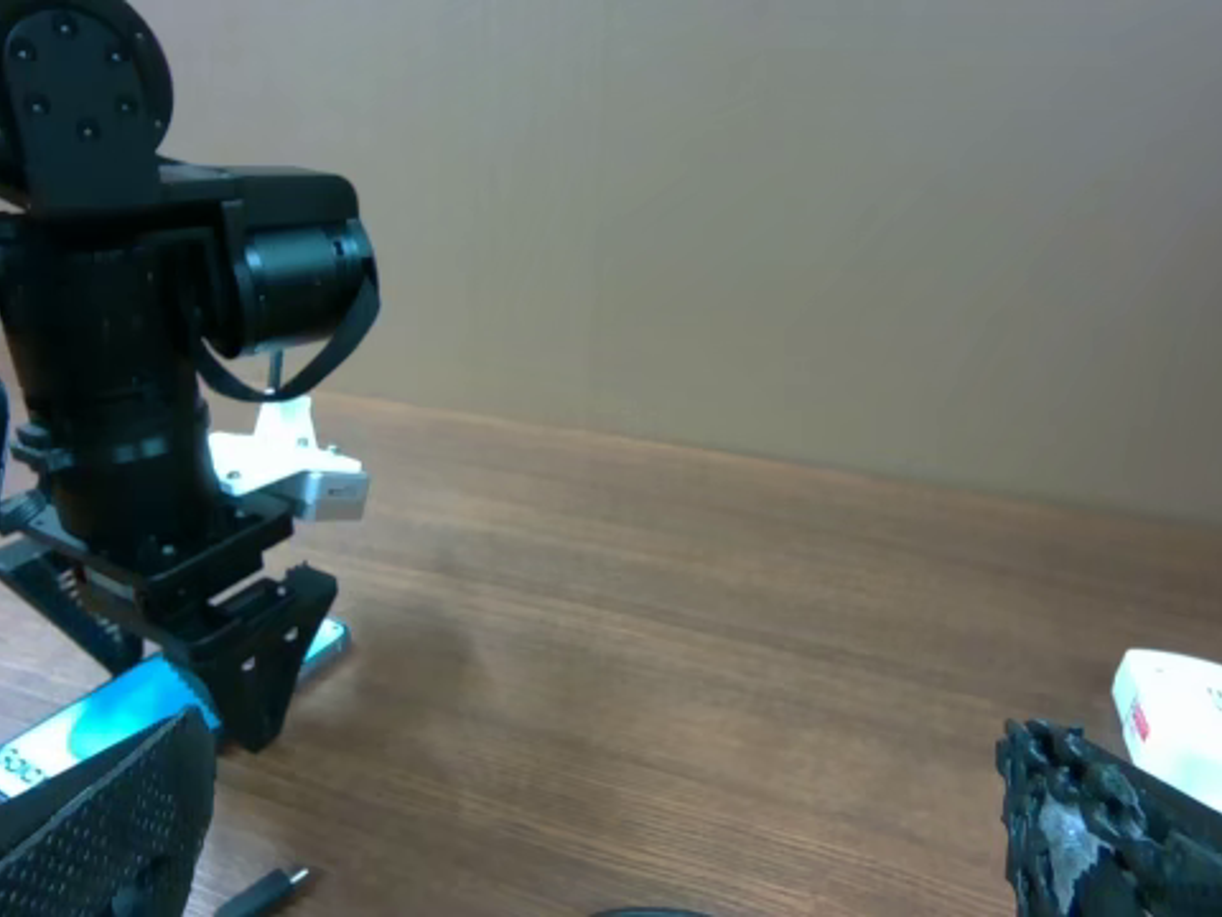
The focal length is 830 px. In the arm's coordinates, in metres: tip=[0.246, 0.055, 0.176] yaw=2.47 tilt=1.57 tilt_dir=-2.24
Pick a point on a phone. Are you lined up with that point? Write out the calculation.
Phone: pixel (154, 689)
Going straight down, the gripper lands: below the picture
Offset right in the picture ≈ -0.198 m
Offset up in the picture ≈ 0.213 m
Picture right, in the arm's axes = (cos(yaw), sin(yaw)) = (cos(2.47), sin(2.47)) = (-0.783, 0.622)
Picture up, in the arm's axes = (-sin(yaw), cos(yaw)) = (-0.622, -0.783)
Move = offset right * picture right + offset up * picture up = -0.198 * (-0.783, 0.622) + 0.213 * (-0.622, -0.783) = (0.023, -0.290) m
New position = tip + move = (0.246, 0.055) + (0.023, -0.290) = (0.269, -0.235) m
Distance to move = sqrt(0.023^2 + (-0.290)^2) = 0.291 m
Lined up (within 0.02 m)? 0.291 >= 0.02, so no
